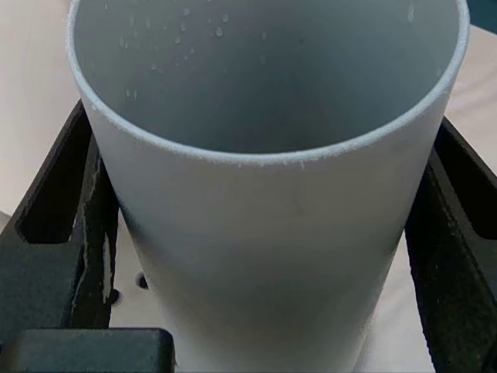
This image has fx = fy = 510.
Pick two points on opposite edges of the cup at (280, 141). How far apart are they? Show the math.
Physical size ≈ 5.2 cm
Endpoints: (96, 141), (432, 141)
Size in the image = 432 − 96 = 336 px
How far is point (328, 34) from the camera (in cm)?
12.1
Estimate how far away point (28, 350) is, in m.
0.063
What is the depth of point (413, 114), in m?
0.066
